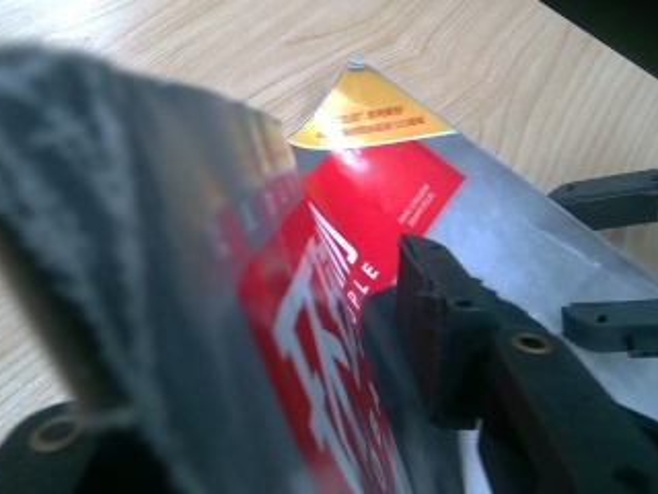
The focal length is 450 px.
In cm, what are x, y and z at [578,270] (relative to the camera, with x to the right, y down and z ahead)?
(9.7, 0.9, 17.7)

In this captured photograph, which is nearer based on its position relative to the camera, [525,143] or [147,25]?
[147,25]

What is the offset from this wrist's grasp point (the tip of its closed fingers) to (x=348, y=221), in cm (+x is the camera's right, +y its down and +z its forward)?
(0.3, -1.7, 5.3)

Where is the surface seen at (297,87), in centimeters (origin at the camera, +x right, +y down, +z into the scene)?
(-1.4, -7.1, 19.8)

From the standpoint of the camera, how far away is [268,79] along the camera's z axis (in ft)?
0.642

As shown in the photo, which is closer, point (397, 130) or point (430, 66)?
point (397, 130)

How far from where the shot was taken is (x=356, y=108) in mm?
184

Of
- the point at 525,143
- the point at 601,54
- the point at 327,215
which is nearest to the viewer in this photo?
the point at 327,215

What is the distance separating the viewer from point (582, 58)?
26.5cm

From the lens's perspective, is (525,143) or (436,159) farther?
(525,143)

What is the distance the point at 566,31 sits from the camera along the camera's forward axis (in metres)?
0.273

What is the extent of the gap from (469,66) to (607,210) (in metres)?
0.104

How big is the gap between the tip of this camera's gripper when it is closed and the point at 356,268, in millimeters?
46

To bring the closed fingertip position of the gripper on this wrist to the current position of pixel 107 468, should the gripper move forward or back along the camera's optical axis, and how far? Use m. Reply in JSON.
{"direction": "back", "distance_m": 0.060}

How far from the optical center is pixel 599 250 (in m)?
0.176

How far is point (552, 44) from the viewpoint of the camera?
26.4 cm

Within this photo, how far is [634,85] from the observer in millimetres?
266

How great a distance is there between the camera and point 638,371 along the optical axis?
17.1 cm

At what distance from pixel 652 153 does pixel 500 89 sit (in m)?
0.088

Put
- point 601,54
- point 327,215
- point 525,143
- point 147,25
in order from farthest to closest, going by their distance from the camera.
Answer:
point 601,54 → point 525,143 → point 147,25 → point 327,215

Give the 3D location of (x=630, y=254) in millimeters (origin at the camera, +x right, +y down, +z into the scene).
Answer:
(136, 3, 208)

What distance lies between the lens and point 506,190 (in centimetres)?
18.0

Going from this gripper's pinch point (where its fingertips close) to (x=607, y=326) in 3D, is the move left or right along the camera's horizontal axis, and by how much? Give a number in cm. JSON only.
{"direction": "right", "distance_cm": 8.4}

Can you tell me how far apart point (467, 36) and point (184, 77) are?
15.7 cm

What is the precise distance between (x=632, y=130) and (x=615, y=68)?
0.158 feet

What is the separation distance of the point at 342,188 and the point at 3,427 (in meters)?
0.130

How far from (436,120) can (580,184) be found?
6.2cm
